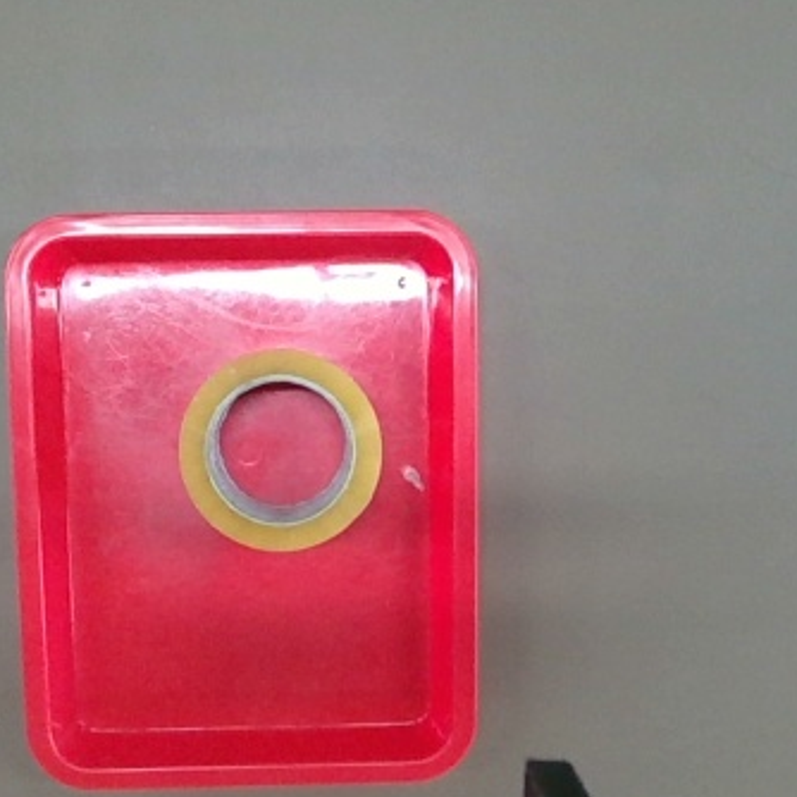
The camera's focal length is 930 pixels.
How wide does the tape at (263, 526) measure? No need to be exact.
Measured across, the tape at (263, 526) comes to 11 centimetres.
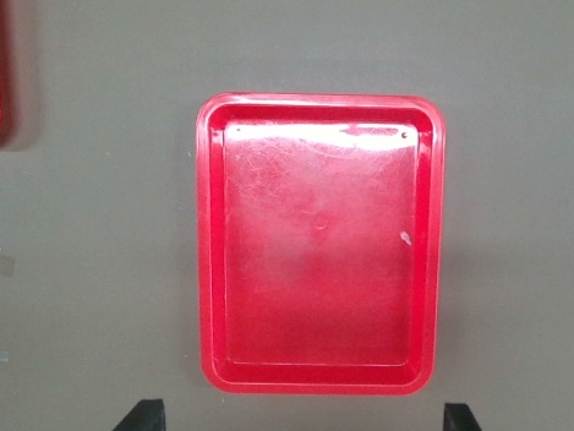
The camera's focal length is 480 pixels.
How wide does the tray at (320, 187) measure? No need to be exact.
Measured across, the tray at (320, 187) comes to 26 centimetres.
